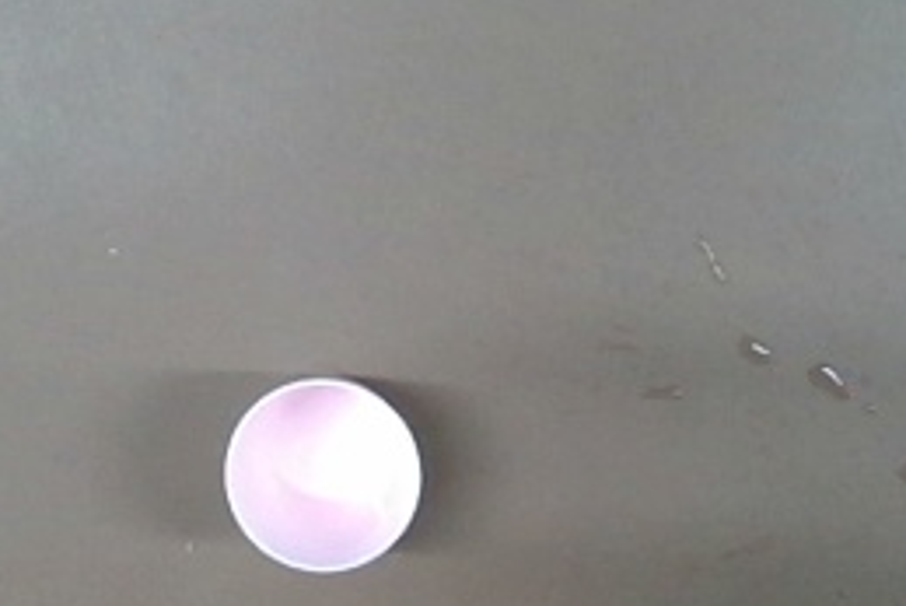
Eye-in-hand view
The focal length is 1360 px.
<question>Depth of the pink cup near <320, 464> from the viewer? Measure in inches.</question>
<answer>23.4 inches.</answer>
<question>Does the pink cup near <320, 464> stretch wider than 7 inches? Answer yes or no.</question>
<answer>No.</answer>
